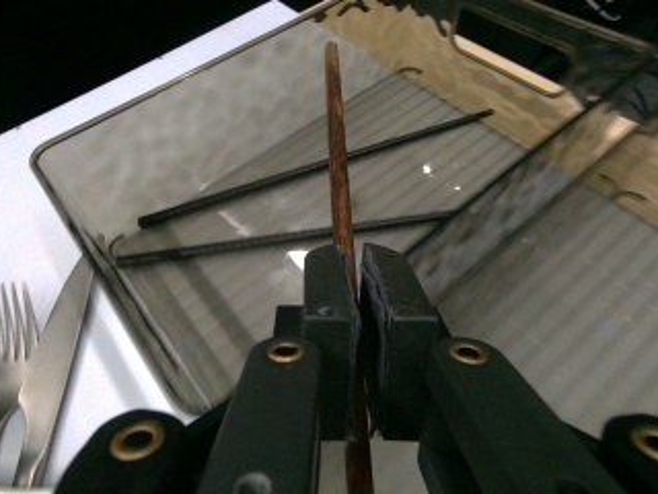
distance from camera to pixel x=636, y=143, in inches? 9.5 inches
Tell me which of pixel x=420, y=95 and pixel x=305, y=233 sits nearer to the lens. pixel x=305, y=233
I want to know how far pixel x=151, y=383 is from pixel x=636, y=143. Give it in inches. 11.0 inches
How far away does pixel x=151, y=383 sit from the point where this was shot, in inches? 8.5 inches
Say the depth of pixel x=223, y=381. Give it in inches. 8.4 inches
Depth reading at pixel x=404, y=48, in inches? 13.1 inches
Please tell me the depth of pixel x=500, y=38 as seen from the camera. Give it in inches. 10.9 inches
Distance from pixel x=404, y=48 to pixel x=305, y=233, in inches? 6.8 inches
